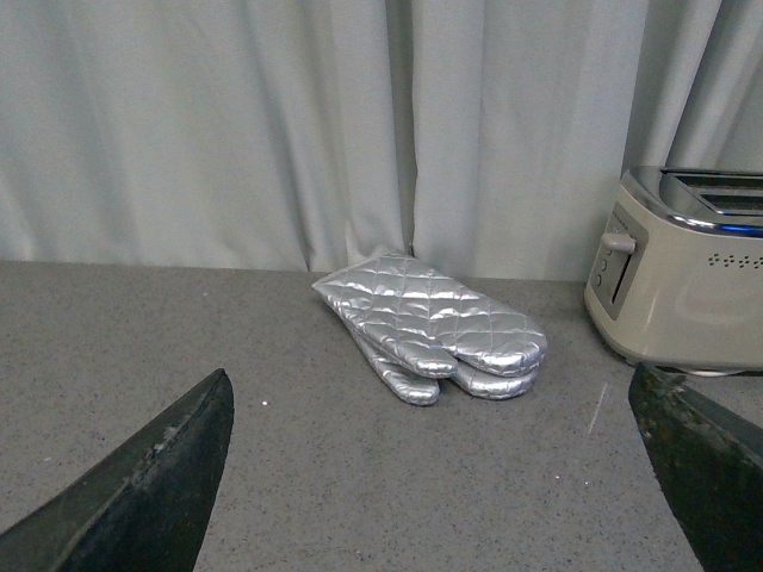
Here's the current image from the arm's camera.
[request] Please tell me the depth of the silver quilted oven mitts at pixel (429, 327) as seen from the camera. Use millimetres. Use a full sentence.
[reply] The silver quilted oven mitts at pixel (429, 327) sits 543 mm from the camera.
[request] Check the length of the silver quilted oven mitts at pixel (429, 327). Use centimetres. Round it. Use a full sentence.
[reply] Tip to tip, the silver quilted oven mitts at pixel (429, 327) measures about 28 cm.
